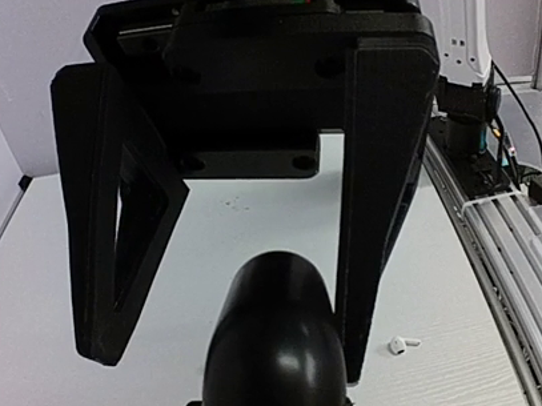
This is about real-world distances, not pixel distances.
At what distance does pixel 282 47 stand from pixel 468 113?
0.526 metres

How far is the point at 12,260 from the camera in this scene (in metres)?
0.634

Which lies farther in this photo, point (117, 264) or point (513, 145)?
point (513, 145)

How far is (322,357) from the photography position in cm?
7.1

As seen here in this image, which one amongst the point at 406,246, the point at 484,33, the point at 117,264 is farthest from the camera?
the point at 406,246

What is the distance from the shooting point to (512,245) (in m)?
0.498

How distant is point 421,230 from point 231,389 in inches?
20.86

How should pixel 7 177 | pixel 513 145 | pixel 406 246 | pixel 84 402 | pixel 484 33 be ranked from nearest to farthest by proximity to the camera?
pixel 84 402
pixel 484 33
pixel 406 246
pixel 513 145
pixel 7 177

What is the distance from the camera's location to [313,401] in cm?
6.6

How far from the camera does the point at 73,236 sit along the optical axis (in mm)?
105

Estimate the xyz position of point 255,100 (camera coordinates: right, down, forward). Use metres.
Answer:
(-0.005, -0.031, 0.134)

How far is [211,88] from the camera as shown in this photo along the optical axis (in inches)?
4.90

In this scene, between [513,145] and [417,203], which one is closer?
[417,203]

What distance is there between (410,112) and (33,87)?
0.802 m

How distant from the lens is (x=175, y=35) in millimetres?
115

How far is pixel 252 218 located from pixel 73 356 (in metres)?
0.299

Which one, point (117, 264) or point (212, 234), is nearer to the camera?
point (117, 264)

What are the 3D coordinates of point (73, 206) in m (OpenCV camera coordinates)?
(-0.049, 0.001, 0.106)

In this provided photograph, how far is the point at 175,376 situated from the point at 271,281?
16.48 inches

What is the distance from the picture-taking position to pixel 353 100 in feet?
0.325

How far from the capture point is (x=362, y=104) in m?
0.099

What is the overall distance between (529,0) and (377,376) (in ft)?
2.277

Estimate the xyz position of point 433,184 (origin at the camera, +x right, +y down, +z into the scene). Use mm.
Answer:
(233, -26, 625)
